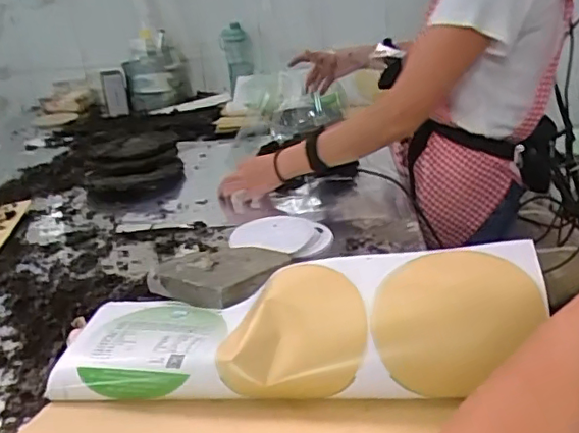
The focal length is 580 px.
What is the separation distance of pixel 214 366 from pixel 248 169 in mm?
546

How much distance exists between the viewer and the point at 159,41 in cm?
178.5

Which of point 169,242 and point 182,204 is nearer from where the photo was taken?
point 169,242

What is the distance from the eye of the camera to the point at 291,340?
0.58 metres

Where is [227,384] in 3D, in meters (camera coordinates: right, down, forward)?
(-0.060, 0.164, 0.566)

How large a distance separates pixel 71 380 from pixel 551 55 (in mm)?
809

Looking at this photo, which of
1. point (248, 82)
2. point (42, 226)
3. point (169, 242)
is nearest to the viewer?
point (169, 242)

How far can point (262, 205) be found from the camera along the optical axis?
3.515 feet

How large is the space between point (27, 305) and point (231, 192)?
418 millimetres

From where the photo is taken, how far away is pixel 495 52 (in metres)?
0.86

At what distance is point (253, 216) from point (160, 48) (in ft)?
3.10

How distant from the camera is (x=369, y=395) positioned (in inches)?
21.84

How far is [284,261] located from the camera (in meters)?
0.81

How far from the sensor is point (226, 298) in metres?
0.69

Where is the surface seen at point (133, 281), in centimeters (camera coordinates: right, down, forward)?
(-22.6, 9.4, 83.6)

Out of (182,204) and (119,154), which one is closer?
(182,204)

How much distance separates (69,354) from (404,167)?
2.288 feet

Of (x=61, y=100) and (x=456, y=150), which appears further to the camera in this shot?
(x=61, y=100)

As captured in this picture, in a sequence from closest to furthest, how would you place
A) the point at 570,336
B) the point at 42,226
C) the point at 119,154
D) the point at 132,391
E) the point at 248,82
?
the point at 570,336
the point at 132,391
the point at 42,226
the point at 119,154
the point at 248,82

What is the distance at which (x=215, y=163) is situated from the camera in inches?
50.30

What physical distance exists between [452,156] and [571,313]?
737 mm

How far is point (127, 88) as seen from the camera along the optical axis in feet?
5.92

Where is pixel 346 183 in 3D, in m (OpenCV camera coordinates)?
(0.102, -0.059, 1.047)
